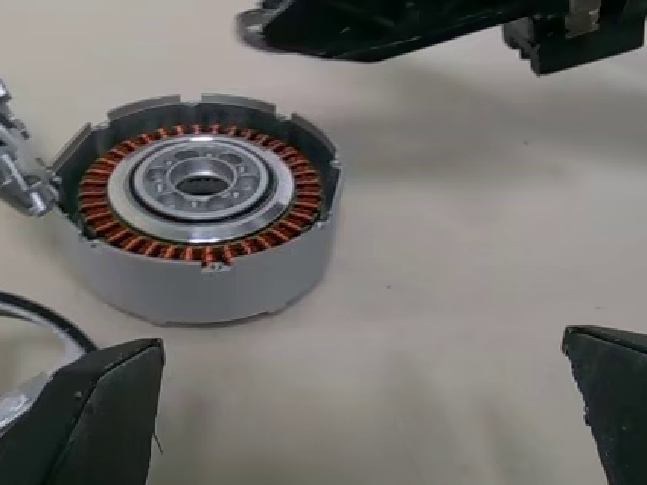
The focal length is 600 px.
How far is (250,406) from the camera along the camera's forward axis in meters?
0.141

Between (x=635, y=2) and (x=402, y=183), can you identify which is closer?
(x=635, y=2)

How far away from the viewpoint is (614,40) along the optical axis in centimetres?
16.3

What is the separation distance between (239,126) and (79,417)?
14.0 cm

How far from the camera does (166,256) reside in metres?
0.152

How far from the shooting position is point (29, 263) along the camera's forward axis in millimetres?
161

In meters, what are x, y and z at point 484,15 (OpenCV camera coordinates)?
(0.039, -0.055, 0.150)

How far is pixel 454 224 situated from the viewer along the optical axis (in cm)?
19.9

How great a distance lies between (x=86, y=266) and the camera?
15.0cm

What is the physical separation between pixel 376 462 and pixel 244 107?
0.381 feet

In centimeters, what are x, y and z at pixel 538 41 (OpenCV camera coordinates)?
(5.5, -5.2, 16.0)

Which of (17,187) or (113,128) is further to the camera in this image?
(113,128)

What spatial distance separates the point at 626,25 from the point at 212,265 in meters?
0.122

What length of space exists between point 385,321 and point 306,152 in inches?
2.33

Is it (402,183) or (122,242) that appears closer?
(122,242)

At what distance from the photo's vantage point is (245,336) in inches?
6.15

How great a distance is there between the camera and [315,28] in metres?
0.148

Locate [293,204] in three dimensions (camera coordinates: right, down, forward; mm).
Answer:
(-9, -11, 170)

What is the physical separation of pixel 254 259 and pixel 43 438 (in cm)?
8.4

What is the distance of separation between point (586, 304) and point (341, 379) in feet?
0.261

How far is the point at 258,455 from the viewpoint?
0.132 metres
